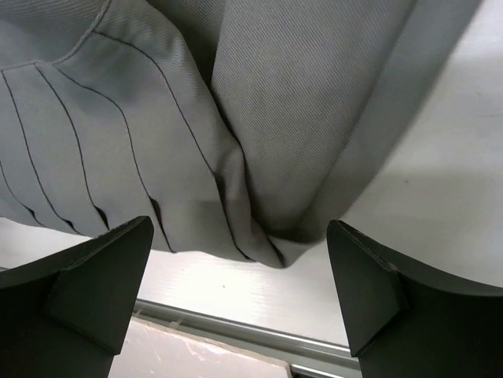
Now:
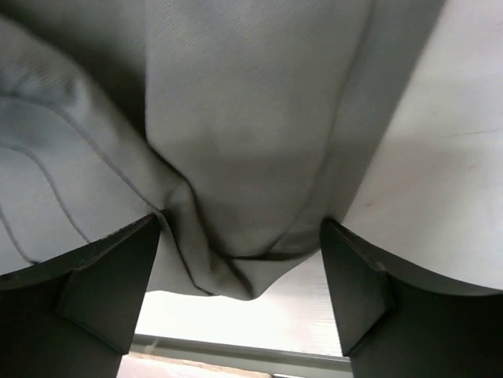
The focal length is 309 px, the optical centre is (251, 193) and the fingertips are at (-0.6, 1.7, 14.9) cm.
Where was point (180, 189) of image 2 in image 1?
[234, 151]
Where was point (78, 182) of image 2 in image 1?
[155, 133]
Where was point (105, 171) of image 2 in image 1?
[178, 124]
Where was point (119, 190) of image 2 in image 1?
[184, 144]
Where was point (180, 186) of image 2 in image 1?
[234, 148]
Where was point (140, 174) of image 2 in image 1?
[205, 132]
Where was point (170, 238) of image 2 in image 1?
[218, 202]
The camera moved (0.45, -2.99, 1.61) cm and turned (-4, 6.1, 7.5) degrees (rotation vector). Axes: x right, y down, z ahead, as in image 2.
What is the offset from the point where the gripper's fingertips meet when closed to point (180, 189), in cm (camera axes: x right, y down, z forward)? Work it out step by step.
Same point in image 1: (234, 151)
Lens distortion: small
With the camera's turn undone = (234, 151) rotated by (4, -6.1, -7.5) degrees = (193, 133)
Disparity in y = 133 - 189 = -56 px
Pixels from centre = 133 - 193 = -60 px
Depth = (focal length * move down - pixels from centre * move ahead) / disparity = (309 * (-2.99) - (-60) * 1.61) / (-56) = (-923.91 - (-96.6)) / (-56) = -827.31 / (-56) = 14.8 cm
Right of the camera = (x - centre x) * depth / focal length = (180 - 251) * 14.8 / 309 = -3.4 cm
Down from the camera = (y - centre y) * depth / focal length = (189 - 193) * 14.8 / 309 = -0.2 cm
Offset = (right, down, depth) - fingertips = (-3.4, -0.2, 14.8) - (-0.6, 1.7, 14.9) = (-2.8, -1.9, -0.1) cm
If I closed now, would that point be between the fingertips? maybe
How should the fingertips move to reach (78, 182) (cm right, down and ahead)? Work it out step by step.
Same point in image 1: (155, 133)
Lens distortion: small
With the camera's turn undone = (155, 133) rotated by (4, -6.1, -7.5) degrees = (107, 123)
Disparity in y = 123 - 182 = -59 px
Pixels from centre = 123 - 193 = -70 px
Depth = (focal length * move down - pixels from centre * move ahead) / disparity = (309 * (-2.99) - (-70) * 1.61) / (-59) = (-923.91 - (-112.7)) / (-59) = -811.21 / (-59) = 13.7 cm
Right of the camera = (x - centre x) * depth / focal length = (78 - 251) * 13.7 / 309 = -7.7 cm
Down from the camera = (y - centre y) * depth / focal length = (182 - 193) * 13.7 / 309 = -0.5 cm
Offset = (right, down, depth) - fingertips = (-7.7, -0.5, 13.7) - (-0.6, 1.7, 14.9) = (-7.1, -2.2, -1.2) cm
If I closed now, would that point be between the fingertips? no
